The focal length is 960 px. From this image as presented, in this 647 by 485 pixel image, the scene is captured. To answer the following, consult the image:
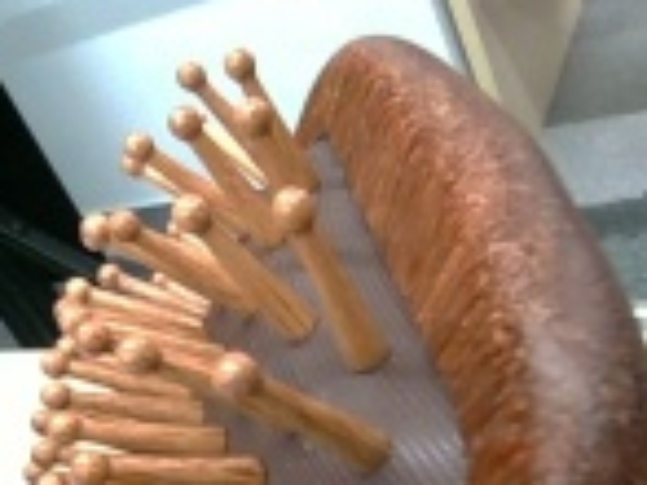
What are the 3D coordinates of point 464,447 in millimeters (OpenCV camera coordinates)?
(9, 14, 66)

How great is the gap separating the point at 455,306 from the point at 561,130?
1565 mm

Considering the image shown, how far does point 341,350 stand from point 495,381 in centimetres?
1.0

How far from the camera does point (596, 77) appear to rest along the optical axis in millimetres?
1661

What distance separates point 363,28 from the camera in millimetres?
1399

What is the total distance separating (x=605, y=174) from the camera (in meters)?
1.464

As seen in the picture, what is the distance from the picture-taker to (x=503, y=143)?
0.078m

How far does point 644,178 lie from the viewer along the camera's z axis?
1.426m

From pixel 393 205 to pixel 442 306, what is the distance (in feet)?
0.034

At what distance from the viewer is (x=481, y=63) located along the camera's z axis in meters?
1.411

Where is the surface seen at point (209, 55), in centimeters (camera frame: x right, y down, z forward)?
(-17.9, -28.2, 149.2)

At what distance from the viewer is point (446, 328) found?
0.070 meters

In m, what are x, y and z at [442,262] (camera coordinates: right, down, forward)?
(0.008, 0.002, 0.074)

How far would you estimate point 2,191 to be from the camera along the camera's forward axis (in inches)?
56.42

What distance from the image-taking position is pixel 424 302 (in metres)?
0.073

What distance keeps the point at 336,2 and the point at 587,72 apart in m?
0.499

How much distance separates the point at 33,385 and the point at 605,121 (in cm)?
125.0

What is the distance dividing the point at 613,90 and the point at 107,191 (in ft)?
2.781
